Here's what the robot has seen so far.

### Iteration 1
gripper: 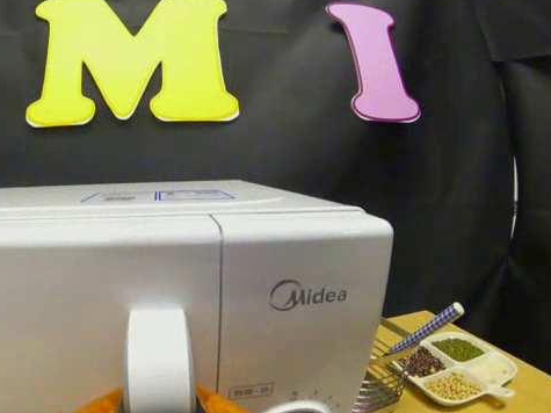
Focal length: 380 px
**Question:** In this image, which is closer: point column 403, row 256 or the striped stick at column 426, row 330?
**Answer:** striped stick at column 426, row 330

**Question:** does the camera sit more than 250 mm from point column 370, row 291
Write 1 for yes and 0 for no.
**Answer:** 0

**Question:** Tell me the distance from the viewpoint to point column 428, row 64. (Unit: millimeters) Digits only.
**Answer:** 701


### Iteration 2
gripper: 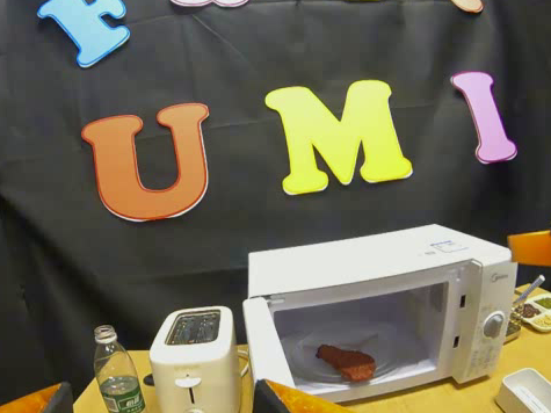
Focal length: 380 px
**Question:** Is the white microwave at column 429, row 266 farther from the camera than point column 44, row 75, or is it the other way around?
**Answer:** point column 44, row 75

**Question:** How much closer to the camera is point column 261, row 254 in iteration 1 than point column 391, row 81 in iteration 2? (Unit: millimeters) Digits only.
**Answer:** 765

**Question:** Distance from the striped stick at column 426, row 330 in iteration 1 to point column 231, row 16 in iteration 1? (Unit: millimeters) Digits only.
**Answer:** 595

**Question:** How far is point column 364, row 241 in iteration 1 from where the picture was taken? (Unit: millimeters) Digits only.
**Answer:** 139

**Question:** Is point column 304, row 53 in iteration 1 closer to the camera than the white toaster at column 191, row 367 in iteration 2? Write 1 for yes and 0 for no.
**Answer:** 0

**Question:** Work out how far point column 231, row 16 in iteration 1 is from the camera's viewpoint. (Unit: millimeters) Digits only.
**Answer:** 568

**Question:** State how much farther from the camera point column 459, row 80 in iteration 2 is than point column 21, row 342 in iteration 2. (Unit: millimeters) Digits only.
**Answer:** 257

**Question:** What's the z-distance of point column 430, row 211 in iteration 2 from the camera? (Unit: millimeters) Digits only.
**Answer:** 888

